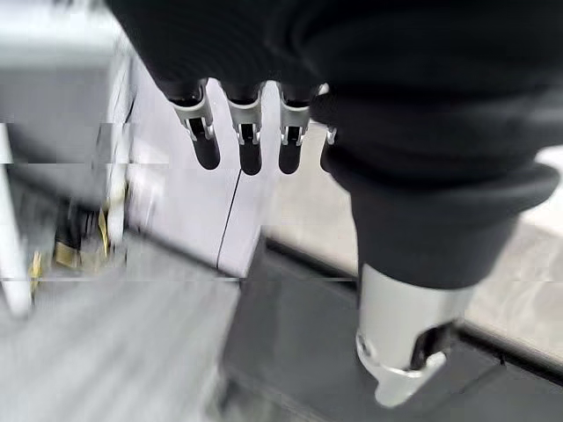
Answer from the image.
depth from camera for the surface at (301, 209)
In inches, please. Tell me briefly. 14.5 inches from the camera.
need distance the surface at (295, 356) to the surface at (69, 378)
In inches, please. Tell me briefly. roughly 22.7 inches
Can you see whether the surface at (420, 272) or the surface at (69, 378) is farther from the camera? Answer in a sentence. It would be the surface at (69, 378).
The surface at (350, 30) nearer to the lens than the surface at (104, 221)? Yes.
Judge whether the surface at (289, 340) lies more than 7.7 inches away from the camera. Yes.
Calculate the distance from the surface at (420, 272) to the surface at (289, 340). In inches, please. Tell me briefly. ~17.9 inches
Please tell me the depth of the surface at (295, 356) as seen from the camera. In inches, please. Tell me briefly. 19.6 inches.
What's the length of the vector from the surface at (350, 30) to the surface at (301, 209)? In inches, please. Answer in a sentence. They're about 12.7 inches apart.
